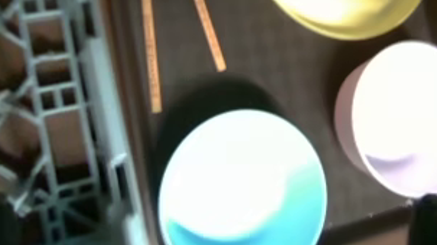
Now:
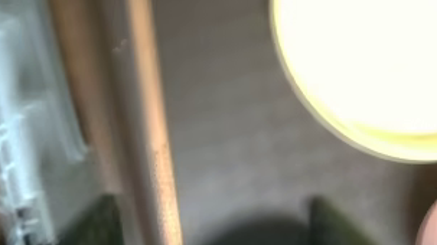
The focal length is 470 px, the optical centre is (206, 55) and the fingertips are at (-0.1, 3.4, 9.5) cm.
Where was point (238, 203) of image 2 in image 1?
[206, 68]
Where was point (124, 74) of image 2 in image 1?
out of view
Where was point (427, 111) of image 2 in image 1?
[340, 10]
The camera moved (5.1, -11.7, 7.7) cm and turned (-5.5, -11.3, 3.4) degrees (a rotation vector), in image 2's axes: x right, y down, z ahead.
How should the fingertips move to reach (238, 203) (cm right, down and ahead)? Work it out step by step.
Same point in image 1: (206, 68)
Lens distortion: small
Corrected for the turn = (206, 68) rotated by (5.5, 11.3, -3.4) degrees = (299, 20)
Shift in y = 20 − 203 = -183 px
Pixels from centre = 20 − 55 = -35 px
Depth = (focal length × move down − pixels from centre × move ahead) ÷ shift = (470 × (-11.7) − (-35) × 7.7) ÷ (-183) = (-5499 − (-269.5)) ÷ (-183) = -5229.5 ÷ (-183) = 28.6 cm
Right of the camera = (x − centre x) × depth ÷ focal length = (238 − 206) × 28.6 ÷ 470 = 1.9 cm
Down from the camera = (y − centre y) × depth ÷ focal length = (203 − 55) × 28.6 ÷ 470 = 9.0 cm
Offset = (right, down, depth) − fingertips = (1.9, 9.0, 28.6) − (-0.1, 3.4, 9.5) = (2.0, 5.6, 19.1) cm
If I closed now, would that point be between the fingertips? no
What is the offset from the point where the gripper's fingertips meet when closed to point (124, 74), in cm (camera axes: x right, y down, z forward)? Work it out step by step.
Same point in image 1: out of view, so can't triangulate
Depth by eye ≈ 27.6 cm
Right of the camera = (x − centre x) × depth ÷ focal length = (124 − 206) × 27.6 ÷ 470 = -4.8 cm
Down from the camera = (y − centre y) × depth ÷ focal length = (74 − 55) × 27.6 ÷ 470 = 1.1 cm
Offset = (right, down, depth) − fingertips = (-4.8, 1.1, 27.6) − (-0.1, 3.4, 9.5) = (-4.7, -2.3, 18.1) cm
If I closed now, would that point be between the fingertips? no
